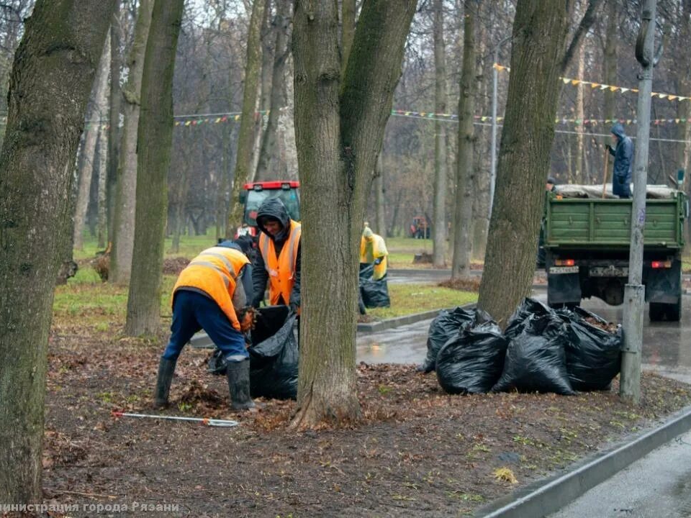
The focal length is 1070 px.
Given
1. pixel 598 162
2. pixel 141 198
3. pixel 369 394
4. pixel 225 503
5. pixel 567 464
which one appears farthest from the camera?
pixel 598 162

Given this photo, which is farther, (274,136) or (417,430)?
(274,136)

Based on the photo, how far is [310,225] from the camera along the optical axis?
7.48 metres

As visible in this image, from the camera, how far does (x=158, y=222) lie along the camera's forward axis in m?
13.2

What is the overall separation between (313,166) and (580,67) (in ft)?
126

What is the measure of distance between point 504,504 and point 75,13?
11.3ft

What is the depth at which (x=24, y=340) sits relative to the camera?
186 inches

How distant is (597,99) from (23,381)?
4973 cm

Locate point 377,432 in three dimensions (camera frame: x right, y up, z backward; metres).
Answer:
(0.22, -1.18, -7.31)

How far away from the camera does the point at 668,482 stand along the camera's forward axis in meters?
7.29

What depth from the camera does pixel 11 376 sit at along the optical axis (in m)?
4.71

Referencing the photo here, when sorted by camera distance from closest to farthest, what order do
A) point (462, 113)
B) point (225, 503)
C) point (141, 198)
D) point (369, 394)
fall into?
point (225, 503)
point (369, 394)
point (141, 198)
point (462, 113)

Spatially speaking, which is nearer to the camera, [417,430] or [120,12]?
[417,430]

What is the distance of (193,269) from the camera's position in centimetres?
815

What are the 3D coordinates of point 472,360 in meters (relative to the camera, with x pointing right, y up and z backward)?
(1.13, -0.90, -9.58)

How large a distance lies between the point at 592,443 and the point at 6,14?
1139 cm

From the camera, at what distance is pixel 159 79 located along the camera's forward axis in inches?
507

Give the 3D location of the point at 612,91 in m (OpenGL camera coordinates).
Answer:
(7.52, 4.74, -30.20)

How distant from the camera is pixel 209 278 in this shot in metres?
8.05

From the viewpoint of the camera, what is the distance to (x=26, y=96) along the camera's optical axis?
4854mm

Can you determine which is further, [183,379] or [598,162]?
[598,162]

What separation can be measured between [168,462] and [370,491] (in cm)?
125

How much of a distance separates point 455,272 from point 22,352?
22.3m
